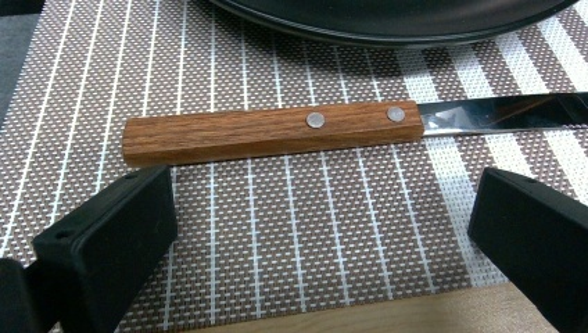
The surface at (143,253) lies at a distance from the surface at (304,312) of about 4.6 centimeters.
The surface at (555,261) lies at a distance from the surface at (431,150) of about 5.2 centimeters.
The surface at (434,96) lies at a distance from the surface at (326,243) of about 7.2 centimeters.
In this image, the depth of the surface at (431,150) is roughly 10.7 centimeters.
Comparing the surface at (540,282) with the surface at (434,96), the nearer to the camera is the surface at (540,282).
